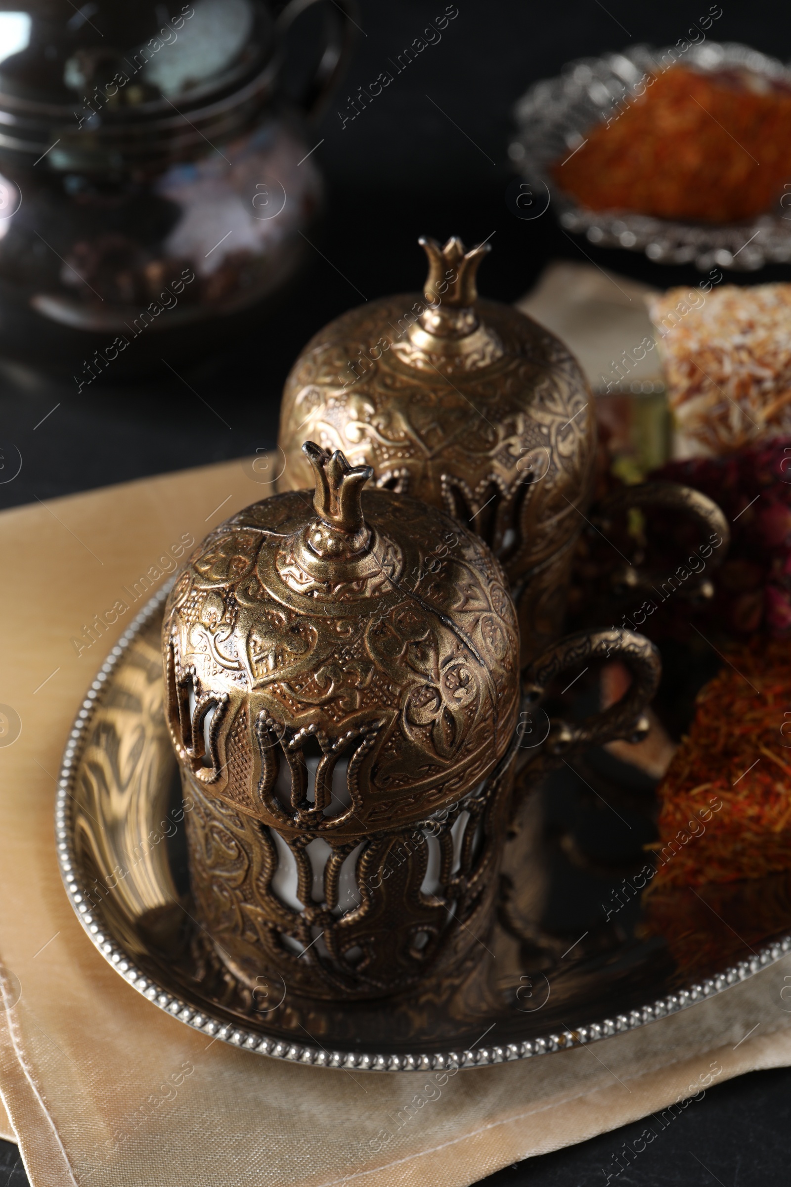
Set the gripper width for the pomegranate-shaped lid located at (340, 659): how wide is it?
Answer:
2.6 inches
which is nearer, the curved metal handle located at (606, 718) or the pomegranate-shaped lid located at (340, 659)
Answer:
the pomegranate-shaped lid
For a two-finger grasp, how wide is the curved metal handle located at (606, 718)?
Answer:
1.0 inches
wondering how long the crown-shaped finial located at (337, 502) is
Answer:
0.7 inches
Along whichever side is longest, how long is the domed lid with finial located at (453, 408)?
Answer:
2.5 inches
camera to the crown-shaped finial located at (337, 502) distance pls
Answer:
12.6 inches
